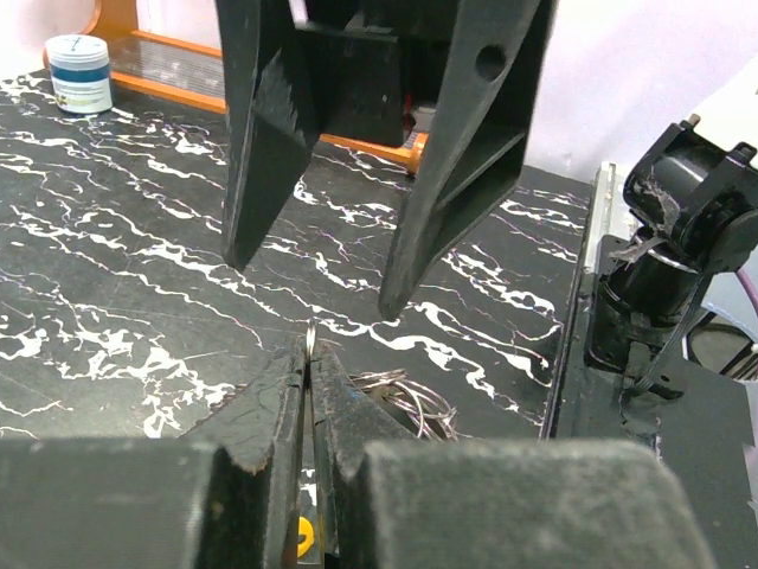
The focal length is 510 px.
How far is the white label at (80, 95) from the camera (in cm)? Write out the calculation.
True span ~ 5.9 cm
Edges: (55, 95), (110, 97)
Span in pixels = sqrt((110 - 55)**2 + (97 - 95)**2) = 55 px
Depth = focal length * true span / span in pixels = 510 * 5.9 / 55 = 54.7 cm
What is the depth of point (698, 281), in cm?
37.5
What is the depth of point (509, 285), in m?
0.45
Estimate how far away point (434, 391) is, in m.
0.35
